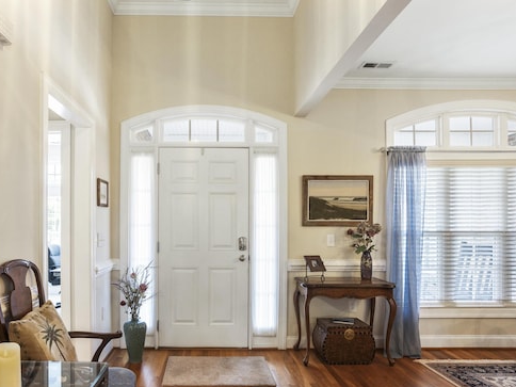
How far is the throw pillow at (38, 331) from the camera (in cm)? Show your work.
Edge pixels: (44, 303), (76, 361)
Real size ≈ 31.4 cm
Size in the image = √((76 − 44)² + (361 − 303)²) = 66 px
Focal length ≈ 350 px
Depth = focal length × real size / size in the image = 350 × 31.4 / 66 = 166.5 cm
